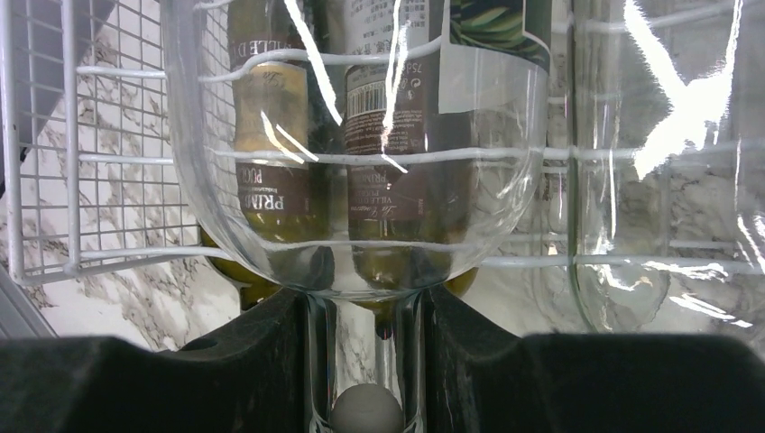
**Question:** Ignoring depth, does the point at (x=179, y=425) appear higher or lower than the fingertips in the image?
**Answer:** Lower.

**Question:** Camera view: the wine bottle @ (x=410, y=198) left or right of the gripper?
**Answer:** Right.

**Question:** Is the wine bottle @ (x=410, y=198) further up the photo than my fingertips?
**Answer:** Yes.

